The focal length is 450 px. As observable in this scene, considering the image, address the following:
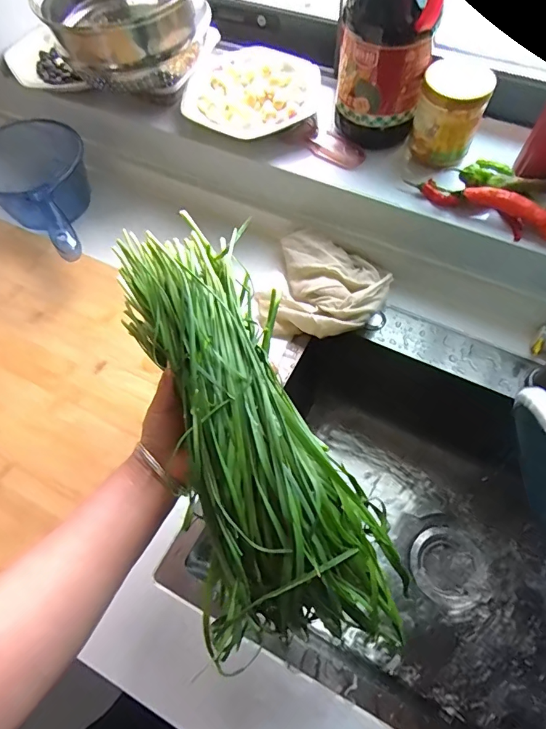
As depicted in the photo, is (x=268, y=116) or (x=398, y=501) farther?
(x=398, y=501)

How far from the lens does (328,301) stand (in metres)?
0.604

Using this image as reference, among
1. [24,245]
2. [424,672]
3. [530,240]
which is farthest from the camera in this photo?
[24,245]

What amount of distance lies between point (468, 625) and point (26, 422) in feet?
2.116

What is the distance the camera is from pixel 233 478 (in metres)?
0.314

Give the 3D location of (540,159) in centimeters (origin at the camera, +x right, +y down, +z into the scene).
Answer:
(33.8, -25.9, 56.7)

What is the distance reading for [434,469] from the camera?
2.372 ft

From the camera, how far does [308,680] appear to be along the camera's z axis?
1.422 feet

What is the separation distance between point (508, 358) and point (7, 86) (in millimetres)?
911

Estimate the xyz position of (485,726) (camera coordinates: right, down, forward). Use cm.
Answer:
(27.1, 46.2, 57.2)

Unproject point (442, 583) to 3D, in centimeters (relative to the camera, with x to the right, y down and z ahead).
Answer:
(24.9, 32.1, 65.9)

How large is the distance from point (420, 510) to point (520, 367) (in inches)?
10.64

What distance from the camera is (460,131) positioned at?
0.559m

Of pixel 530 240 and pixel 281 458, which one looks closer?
pixel 281 458

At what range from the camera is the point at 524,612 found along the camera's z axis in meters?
0.622

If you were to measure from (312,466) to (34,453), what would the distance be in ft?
1.202

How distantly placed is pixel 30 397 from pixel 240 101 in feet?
1.691

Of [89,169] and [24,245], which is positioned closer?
[24,245]

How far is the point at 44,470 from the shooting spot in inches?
20.26

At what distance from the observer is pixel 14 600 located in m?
0.311

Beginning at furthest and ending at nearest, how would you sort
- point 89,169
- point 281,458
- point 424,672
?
point 89,169
point 424,672
point 281,458

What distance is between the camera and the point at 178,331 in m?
0.335

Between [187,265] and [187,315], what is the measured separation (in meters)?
0.051
